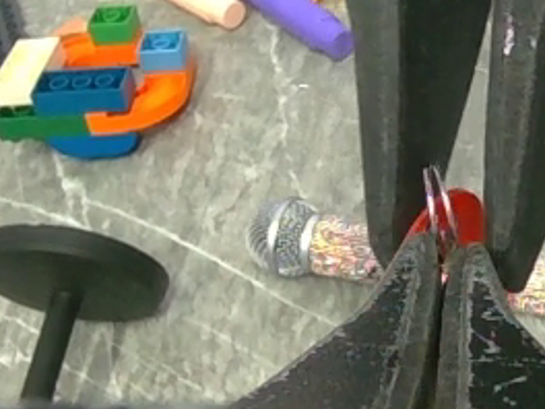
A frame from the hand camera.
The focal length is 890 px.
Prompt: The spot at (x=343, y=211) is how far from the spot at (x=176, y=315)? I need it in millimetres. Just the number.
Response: 126

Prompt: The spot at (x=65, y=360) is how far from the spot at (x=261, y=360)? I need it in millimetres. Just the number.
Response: 130

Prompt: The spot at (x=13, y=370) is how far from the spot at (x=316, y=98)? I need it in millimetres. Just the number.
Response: 276

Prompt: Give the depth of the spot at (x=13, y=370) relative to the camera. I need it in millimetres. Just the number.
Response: 625

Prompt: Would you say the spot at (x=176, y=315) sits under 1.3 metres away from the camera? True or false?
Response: True.

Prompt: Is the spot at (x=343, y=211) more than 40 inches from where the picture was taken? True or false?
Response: False.

